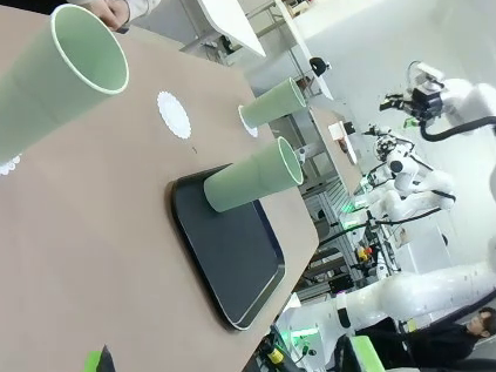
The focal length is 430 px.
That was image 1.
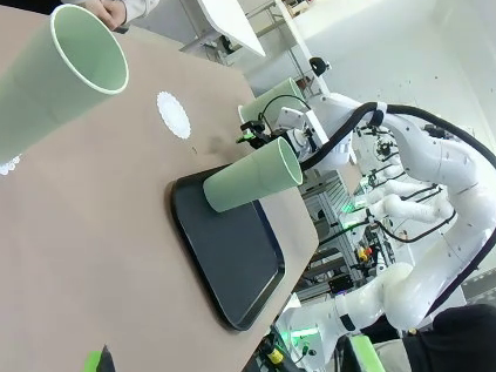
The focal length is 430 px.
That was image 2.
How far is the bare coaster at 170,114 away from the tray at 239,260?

0.9 feet.

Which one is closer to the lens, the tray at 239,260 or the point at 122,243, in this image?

The point at 122,243.

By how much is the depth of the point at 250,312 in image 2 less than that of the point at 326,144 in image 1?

5.7 feet.

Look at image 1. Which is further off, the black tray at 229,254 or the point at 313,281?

The point at 313,281.

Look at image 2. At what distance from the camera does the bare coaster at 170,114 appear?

2.4 feet.

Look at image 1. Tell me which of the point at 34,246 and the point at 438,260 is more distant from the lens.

The point at 438,260.

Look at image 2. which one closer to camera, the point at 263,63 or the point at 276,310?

The point at 276,310.

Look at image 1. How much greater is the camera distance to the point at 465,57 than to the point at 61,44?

13.1 feet.

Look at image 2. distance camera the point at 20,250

1.2 feet.

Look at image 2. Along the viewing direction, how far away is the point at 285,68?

13.9 feet.

